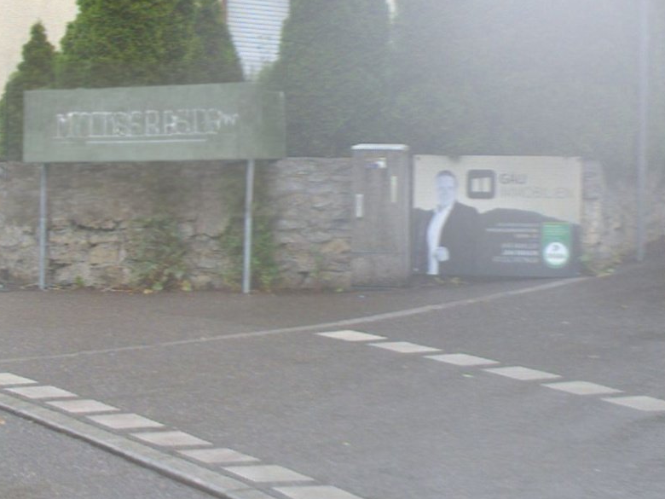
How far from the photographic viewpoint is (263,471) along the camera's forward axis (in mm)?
12038

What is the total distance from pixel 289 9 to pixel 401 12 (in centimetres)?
373

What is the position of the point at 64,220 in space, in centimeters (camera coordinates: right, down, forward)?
(-203, -22, 2212)

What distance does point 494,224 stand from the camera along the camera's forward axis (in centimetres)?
2054

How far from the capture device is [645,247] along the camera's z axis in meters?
20.8

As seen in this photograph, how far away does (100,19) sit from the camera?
23.7 metres

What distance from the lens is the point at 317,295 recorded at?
67.8 ft

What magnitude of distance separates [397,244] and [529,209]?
949 mm

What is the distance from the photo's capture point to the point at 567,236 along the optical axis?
20.5 meters

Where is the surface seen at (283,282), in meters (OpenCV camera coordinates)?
(-0.35, 0.23, 20.95)

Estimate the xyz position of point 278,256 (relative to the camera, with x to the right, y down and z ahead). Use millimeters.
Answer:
(-387, 46, 20823)

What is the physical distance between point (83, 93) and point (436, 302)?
319cm

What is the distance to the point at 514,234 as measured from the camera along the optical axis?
20.5 metres

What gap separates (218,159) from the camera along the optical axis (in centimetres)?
2107

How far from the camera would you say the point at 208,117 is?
2112 centimetres

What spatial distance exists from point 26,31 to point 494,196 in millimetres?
5525
